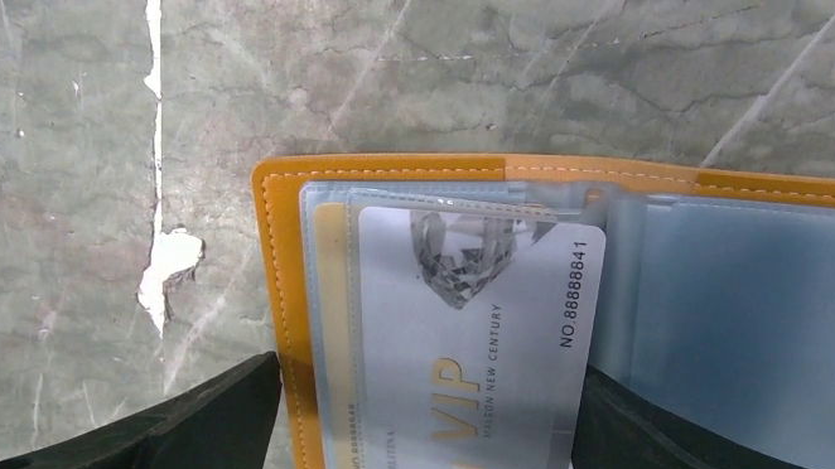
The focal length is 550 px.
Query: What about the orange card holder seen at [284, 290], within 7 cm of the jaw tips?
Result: Yep.
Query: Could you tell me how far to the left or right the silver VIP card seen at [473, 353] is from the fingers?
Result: 1.4 cm right.
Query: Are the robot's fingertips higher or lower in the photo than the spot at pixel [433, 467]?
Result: Higher.
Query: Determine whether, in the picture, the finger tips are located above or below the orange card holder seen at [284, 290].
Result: Below.
